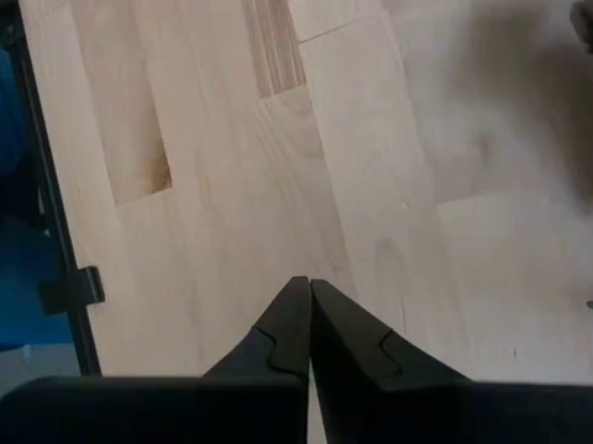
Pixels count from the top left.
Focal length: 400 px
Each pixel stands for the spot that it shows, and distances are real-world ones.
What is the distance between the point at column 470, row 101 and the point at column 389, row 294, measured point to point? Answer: 99 millimetres
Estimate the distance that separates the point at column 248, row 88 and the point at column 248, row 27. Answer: 32 millimetres
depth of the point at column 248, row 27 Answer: 218 millimetres
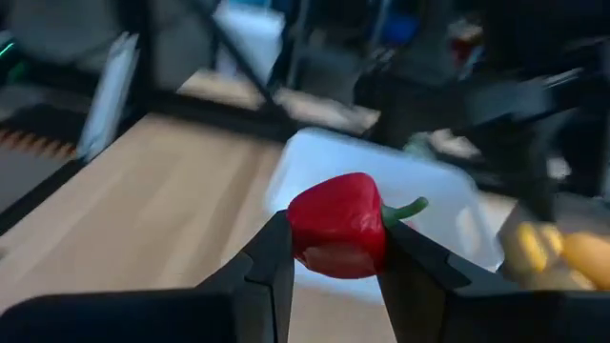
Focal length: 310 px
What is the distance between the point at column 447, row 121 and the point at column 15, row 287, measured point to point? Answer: 314 millimetres
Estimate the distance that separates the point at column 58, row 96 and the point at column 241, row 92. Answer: 256 millimetres
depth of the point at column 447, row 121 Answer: 152 millimetres
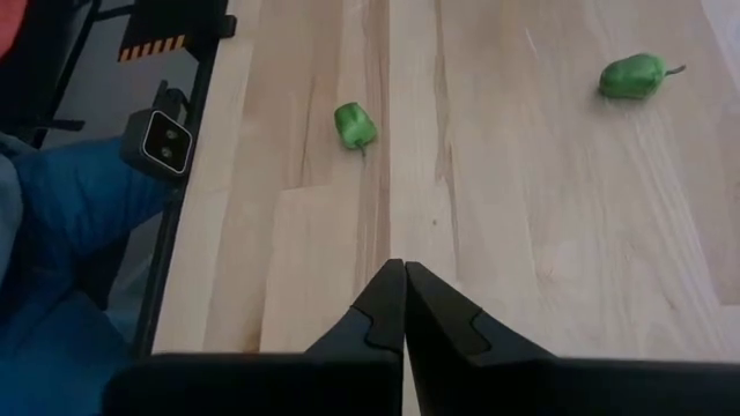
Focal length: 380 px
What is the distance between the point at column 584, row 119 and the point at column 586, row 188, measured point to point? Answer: 54 millimetres
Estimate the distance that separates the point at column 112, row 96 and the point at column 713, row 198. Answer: 2196 millimetres
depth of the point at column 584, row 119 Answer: 266 millimetres
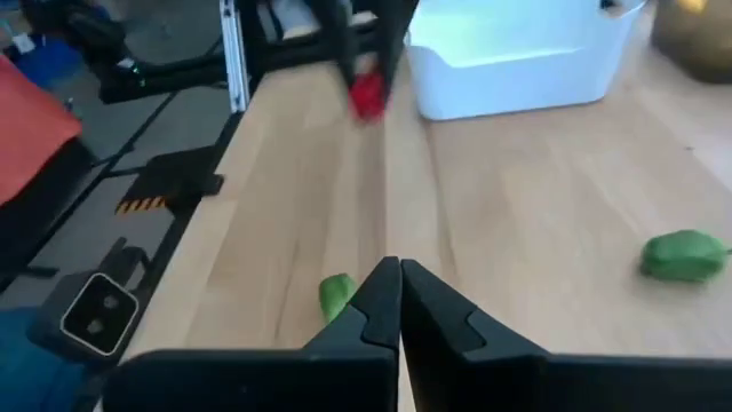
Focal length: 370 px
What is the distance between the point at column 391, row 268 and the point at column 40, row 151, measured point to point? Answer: 2691 millimetres
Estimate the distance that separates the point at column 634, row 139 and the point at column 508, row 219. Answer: 136 millimetres
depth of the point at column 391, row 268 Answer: 96 millimetres
